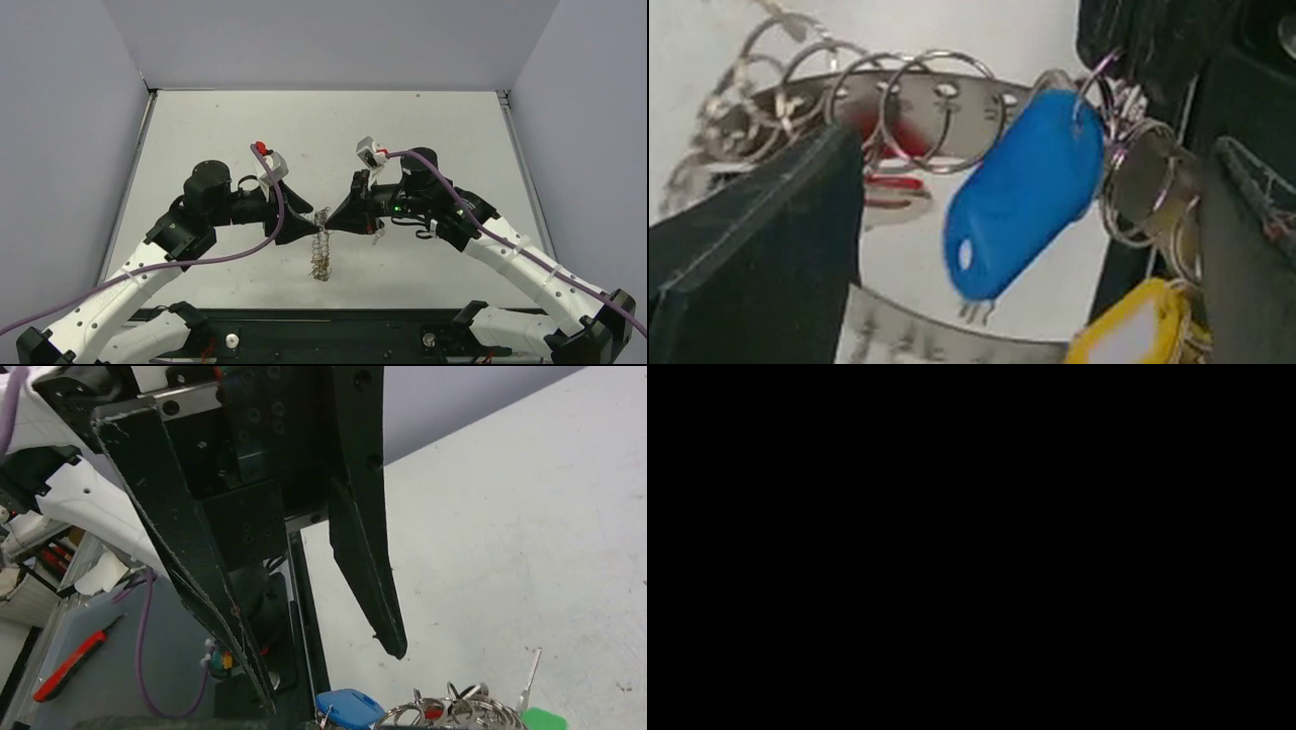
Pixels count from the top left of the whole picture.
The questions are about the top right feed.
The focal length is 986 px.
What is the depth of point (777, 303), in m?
0.109
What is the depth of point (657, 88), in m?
0.408
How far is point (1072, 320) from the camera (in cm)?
42.4
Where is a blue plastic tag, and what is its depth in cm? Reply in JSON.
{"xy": [1027, 181], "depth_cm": 15.8}
